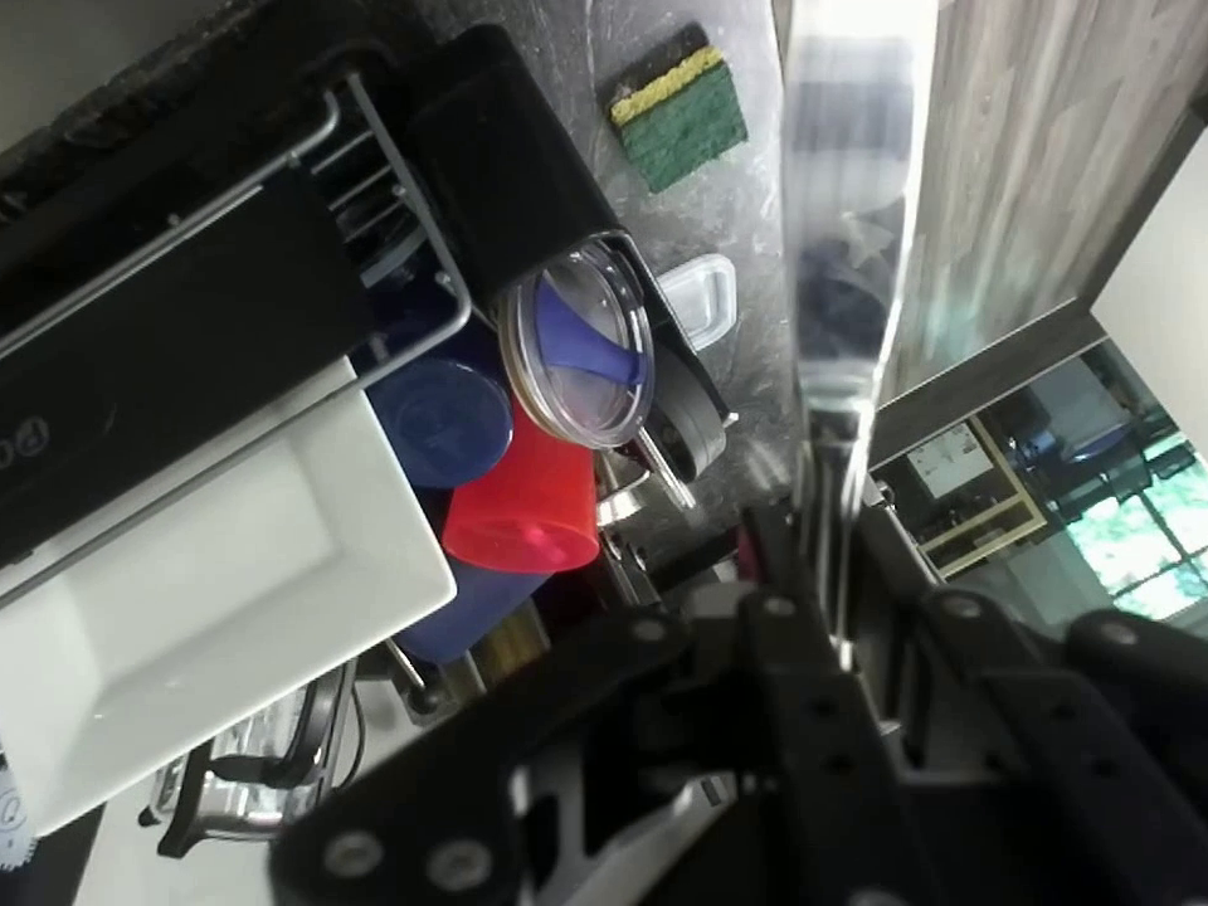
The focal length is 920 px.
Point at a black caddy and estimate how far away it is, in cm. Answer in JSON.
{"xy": [508, 150], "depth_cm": 34.8}
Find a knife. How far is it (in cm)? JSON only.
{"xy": [844, 291], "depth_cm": 14.9}
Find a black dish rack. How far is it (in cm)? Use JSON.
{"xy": [204, 329], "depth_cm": 34.9}
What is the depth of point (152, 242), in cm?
35.7
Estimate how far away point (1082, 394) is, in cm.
559.7
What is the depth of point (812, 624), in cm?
12.2
